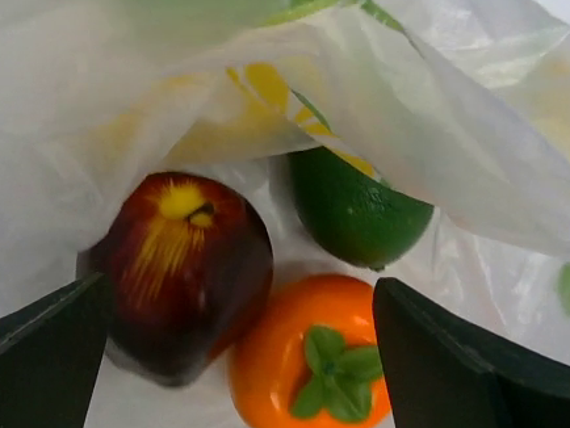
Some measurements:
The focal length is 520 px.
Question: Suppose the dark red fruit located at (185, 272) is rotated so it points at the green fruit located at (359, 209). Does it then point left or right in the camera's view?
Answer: right

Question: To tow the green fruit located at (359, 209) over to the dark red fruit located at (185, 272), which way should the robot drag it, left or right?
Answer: left

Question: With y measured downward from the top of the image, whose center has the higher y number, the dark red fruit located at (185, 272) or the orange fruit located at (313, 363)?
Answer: the orange fruit

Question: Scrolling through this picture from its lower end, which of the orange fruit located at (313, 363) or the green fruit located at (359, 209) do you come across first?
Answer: the orange fruit

